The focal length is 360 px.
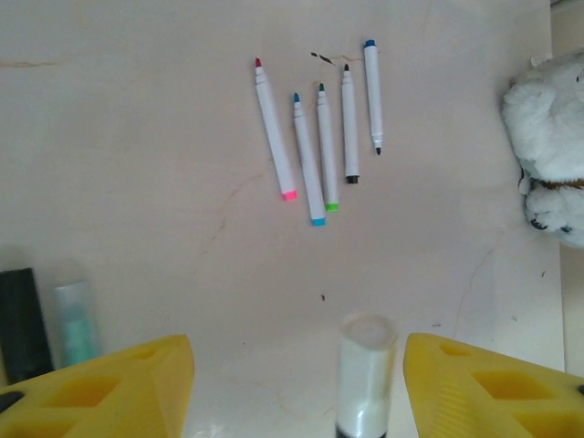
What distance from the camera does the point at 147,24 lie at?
182mm

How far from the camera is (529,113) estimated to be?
401 millimetres

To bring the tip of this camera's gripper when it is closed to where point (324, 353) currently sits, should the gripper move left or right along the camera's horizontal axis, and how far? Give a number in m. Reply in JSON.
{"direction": "right", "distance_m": 0.020}

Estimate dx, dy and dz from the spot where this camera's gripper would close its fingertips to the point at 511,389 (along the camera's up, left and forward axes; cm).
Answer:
(0.1, -4.2, -2.3)

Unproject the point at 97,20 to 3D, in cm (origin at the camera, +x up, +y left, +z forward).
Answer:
(9.4, 9.2, 16.8)

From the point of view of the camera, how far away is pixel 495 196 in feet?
1.343

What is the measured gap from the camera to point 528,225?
46.7 centimetres

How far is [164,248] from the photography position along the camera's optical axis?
183mm

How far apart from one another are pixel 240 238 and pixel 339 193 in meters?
0.087

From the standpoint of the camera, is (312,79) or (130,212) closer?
(130,212)

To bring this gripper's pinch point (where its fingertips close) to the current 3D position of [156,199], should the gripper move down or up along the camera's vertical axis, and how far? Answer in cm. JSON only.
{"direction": "up", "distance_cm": 4.5}

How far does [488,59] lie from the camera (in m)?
0.411

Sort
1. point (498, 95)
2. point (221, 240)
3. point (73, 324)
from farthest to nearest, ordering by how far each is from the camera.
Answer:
point (498, 95) → point (221, 240) → point (73, 324)

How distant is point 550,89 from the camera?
1.260 ft

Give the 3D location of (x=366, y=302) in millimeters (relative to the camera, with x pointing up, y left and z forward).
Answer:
(-64, -56, 273)

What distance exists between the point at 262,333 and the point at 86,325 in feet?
0.320

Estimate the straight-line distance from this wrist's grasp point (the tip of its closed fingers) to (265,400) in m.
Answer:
0.145

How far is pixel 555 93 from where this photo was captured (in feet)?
1.260

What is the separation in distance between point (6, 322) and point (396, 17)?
339 millimetres

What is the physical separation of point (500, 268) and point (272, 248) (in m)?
0.318

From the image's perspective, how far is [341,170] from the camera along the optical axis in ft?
0.859

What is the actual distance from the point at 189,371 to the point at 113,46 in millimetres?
158

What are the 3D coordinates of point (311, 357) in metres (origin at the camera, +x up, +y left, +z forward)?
(-0.093, -0.013, 0.239)

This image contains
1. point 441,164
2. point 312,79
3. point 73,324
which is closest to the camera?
point 73,324

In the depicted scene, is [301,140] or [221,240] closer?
[221,240]

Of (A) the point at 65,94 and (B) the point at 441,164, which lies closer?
(A) the point at 65,94

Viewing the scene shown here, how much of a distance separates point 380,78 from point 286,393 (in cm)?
24.7
